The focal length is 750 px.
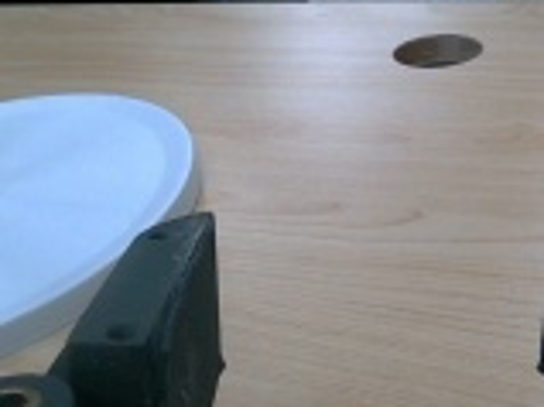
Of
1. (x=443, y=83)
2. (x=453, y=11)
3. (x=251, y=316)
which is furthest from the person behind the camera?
(x=453, y=11)

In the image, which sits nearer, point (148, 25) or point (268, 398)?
point (268, 398)

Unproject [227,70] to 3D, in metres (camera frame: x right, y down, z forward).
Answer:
(-0.024, -0.076, 0.437)

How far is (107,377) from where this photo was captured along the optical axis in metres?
0.075

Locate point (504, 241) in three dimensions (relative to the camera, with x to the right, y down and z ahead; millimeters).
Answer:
(82, 13, 254)

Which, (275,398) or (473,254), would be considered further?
(473,254)

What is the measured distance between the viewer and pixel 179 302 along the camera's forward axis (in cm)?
8.6

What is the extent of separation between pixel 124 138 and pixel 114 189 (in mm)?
48

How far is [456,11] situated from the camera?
18.27 inches

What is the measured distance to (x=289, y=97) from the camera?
391 millimetres

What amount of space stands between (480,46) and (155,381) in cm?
37.0

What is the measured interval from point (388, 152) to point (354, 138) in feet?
0.072

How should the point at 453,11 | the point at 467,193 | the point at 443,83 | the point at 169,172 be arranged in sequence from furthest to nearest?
the point at 453,11
the point at 443,83
the point at 169,172
the point at 467,193

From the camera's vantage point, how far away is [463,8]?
0.466 meters

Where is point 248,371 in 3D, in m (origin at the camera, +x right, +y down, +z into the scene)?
(-0.007, 0.051, 0.223)

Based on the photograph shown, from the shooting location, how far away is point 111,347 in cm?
7.5

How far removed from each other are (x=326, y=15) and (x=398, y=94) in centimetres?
14.1

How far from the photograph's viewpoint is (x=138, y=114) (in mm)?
370

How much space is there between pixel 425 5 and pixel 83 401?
0.448m

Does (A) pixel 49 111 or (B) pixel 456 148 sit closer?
(B) pixel 456 148

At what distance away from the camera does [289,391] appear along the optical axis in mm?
212

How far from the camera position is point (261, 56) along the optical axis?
0.446 m

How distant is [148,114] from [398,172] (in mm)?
130
